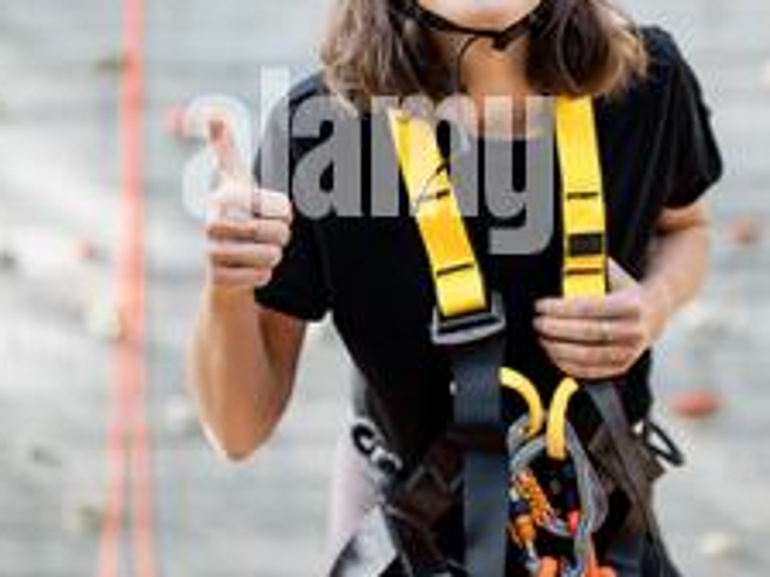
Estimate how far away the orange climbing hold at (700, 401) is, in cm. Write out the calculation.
Edge pixels: (673, 405), (721, 405)
Actual size: about 13.2 cm
Size in the image = 721 - 673 = 48 px
Focal length: about 1330 px
Depth = focal length * actual size / size in the image = 1330 * 13.2 / 48 = 365.8 cm
